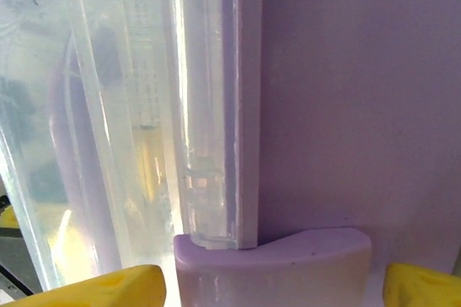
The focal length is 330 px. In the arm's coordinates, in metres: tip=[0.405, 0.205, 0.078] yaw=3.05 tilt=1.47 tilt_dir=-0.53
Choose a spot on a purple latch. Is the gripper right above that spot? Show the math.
Purple latch: at (270, 286)
Where the gripper would land: (440, 270)
Error right in the image ≈ 0.012 m (as if seen from straight overhead; perspective puts the point's pixel left of the landing spot)
Error up in the image ≈ 0.003 m
Image right, in the arm's axes = (cos(yaw), sin(yaw)) = (cos(3.05), sin(3.05)) = (-0.996, 0.091)
Image up, in the arm's axes = (-sin(yaw), cos(yaw)) = (-0.091, -0.996)
Move = error right × image right + error up × image up = 0.012 × (-0.996, 0.091) + 0.003 × (-0.091, -0.996) = (-0.012, -0.002) m
New position = tip + move = (0.405, 0.205) + (-0.012, -0.002) = (0.393, 0.203) m
Distance to move = √((-0.012)² + (-0.002)²) = 0.012 m
Lined up (within 0.02 m)? 0.012 < 0.02, so yes
